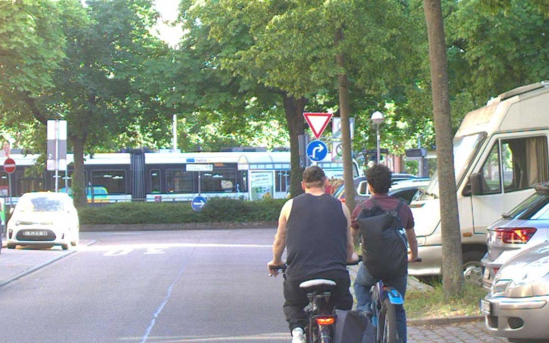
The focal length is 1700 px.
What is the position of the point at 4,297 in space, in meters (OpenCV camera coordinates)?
(-4.25, 1.97, 26.69)

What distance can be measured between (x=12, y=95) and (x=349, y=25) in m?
24.7

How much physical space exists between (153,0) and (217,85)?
5.50 metres

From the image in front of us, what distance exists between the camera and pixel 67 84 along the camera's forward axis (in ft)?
192

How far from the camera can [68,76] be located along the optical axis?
211ft

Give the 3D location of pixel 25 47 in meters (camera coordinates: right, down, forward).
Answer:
(-8.36, -4.12, 57.11)

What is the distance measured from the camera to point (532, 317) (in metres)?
14.5

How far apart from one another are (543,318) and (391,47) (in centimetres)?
2000

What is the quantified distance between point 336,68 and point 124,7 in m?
32.6

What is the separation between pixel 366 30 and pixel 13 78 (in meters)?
27.0

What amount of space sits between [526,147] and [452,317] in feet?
15.4

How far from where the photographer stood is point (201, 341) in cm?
1817

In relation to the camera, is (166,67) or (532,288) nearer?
(532,288)

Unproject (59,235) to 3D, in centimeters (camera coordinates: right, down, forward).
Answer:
(-553, 163, 4376)

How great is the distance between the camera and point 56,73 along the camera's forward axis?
192 feet

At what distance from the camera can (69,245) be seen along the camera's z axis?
145 ft

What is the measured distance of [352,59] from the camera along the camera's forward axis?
116ft

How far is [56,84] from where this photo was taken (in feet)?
190

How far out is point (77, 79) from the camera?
6398cm
